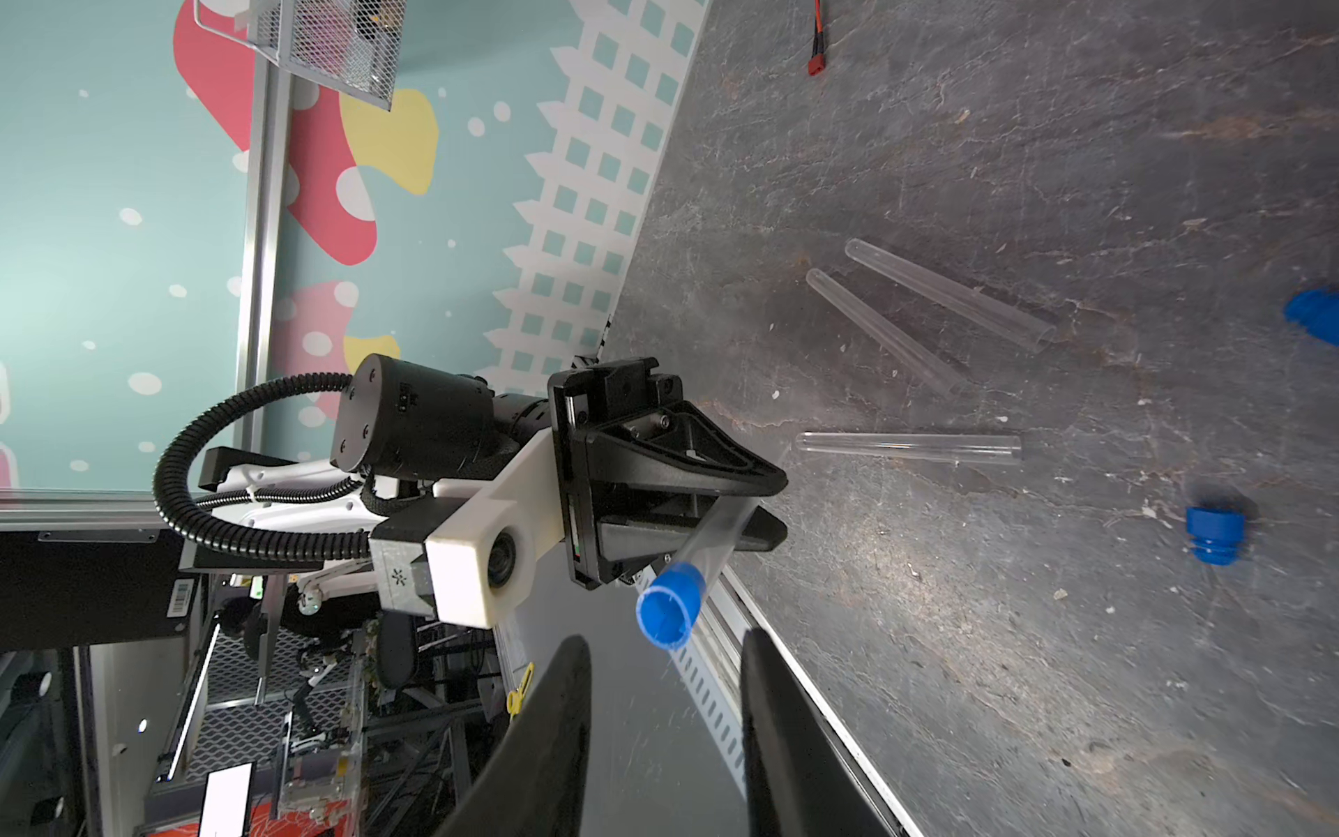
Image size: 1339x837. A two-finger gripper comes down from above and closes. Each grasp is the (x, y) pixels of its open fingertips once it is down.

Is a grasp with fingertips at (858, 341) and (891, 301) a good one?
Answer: Yes

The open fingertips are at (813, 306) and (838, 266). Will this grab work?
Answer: No

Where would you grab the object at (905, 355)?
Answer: [[861, 346], [893, 300]]

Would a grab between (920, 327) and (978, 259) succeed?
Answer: Yes

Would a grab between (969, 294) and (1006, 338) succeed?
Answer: No

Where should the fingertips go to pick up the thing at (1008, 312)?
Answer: [[915, 313], [950, 257]]

